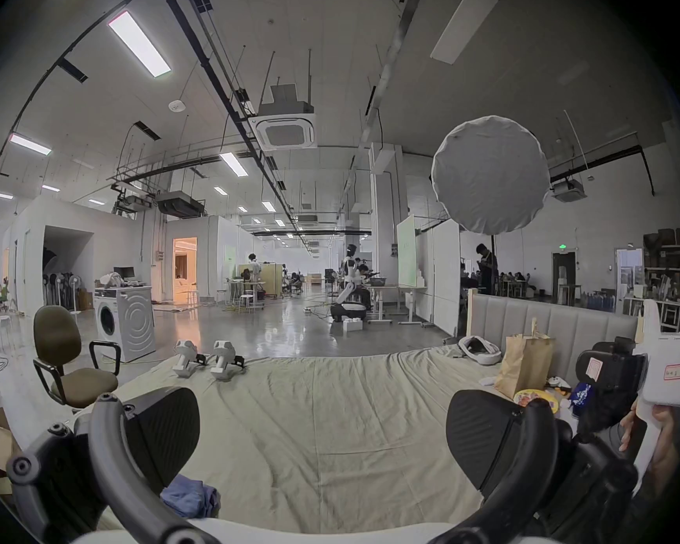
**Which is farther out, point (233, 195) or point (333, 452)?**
point (233, 195)

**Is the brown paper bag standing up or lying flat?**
Standing upright

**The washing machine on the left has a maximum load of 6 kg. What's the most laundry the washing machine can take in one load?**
The washing machine can take up to 6 kg.

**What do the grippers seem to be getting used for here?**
Handling cloth on a bed

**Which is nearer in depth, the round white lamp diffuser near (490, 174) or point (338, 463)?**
point (338, 463)

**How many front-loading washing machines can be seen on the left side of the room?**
One

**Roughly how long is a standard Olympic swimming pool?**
50 metres

